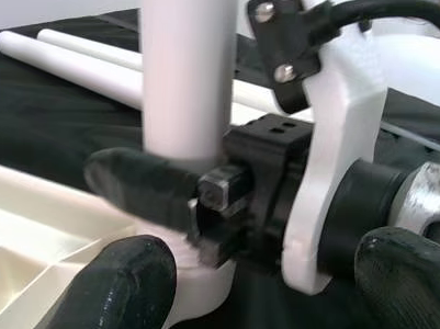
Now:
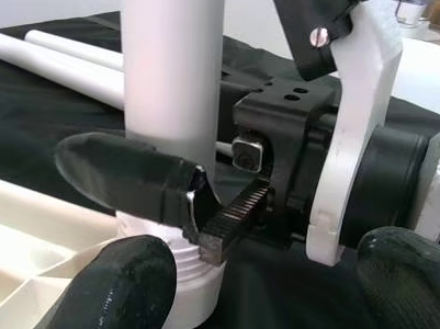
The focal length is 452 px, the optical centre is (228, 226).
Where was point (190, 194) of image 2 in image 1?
moved
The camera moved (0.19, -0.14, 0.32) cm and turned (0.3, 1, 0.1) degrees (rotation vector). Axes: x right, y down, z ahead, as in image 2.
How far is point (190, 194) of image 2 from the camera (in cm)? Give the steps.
Same point in image 1: it moved, so can't triangulate
Depth ≈ 13.6 cm
